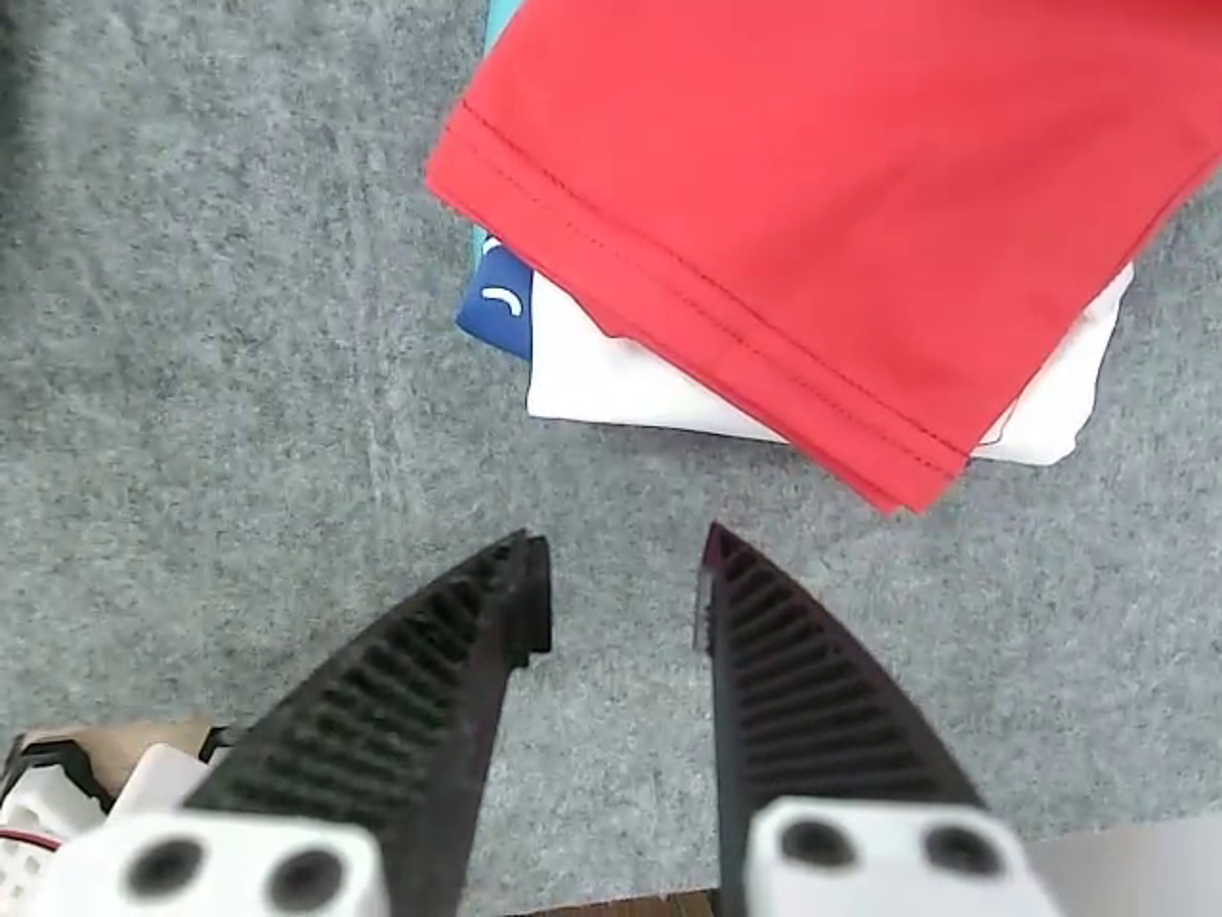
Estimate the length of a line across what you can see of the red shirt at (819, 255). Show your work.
True size ≈ 15.3 cm
Endpoints: (485, 255), (1133, 255)
Size in the image = 1133 − 485 = 648 px
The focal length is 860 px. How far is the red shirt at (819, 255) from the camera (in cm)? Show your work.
Depth = focal length × true size ÷ size in the image = 860 × 15.3 ÷ 648 = 20.3 cm
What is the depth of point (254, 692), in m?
0.271
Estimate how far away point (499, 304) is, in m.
0.228
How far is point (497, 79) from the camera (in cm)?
19.7
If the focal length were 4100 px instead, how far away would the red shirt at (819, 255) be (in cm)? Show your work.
Depth = focal length × true size ÷ size in the image = 4100 × 15.3 ÷ 648 = 96.8 cm
